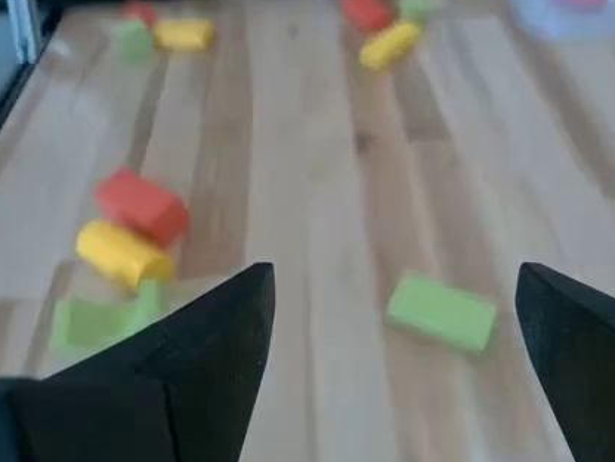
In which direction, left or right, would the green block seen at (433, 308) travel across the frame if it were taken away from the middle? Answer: Right
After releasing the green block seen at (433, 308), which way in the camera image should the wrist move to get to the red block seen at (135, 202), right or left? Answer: Left
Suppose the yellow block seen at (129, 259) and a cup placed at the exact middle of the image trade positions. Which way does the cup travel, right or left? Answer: Left
